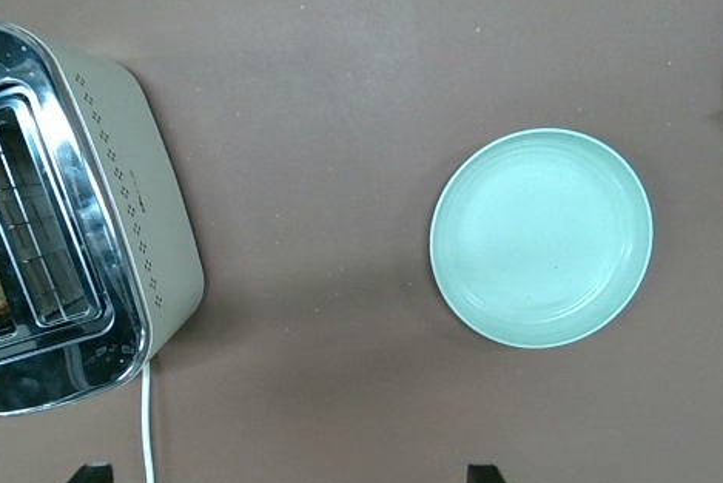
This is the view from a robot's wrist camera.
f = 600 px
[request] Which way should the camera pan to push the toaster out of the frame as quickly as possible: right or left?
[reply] Right
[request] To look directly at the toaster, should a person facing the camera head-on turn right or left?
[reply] Right
